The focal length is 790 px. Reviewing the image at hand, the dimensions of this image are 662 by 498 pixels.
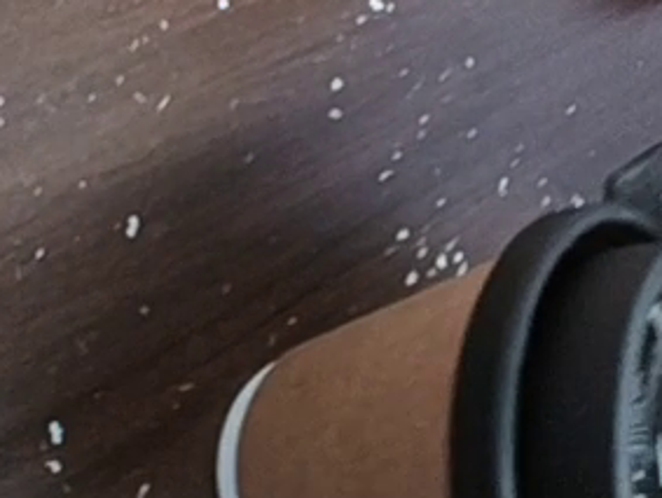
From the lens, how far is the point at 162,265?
0.18 metres

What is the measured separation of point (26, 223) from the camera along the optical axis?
0.529 ft

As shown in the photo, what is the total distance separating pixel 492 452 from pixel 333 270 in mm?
123

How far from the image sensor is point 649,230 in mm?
129

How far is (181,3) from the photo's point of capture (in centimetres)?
20.1

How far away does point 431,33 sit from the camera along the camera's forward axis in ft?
0.87

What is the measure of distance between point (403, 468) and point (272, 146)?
0.397 ft

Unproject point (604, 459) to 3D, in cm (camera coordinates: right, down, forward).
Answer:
(3.4, 2.5, 9.0)

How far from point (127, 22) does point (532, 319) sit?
135mm

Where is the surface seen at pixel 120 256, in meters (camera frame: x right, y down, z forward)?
(-0.048, 0.001, 0.174)

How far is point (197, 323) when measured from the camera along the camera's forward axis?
18.2cm

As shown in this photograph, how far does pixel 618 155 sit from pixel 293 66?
0.585 ft

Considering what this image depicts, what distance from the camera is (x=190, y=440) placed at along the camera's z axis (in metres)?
0.17

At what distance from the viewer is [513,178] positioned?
276 millimetres

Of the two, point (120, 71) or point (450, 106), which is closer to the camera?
point (120, 71)

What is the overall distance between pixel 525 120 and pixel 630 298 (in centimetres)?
20.1

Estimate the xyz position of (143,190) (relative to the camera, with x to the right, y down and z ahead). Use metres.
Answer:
(-0.044, -0.014, 0.181)

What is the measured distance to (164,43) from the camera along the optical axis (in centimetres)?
19.5

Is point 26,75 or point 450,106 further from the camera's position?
point 450,106

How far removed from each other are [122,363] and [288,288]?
5.1 cm
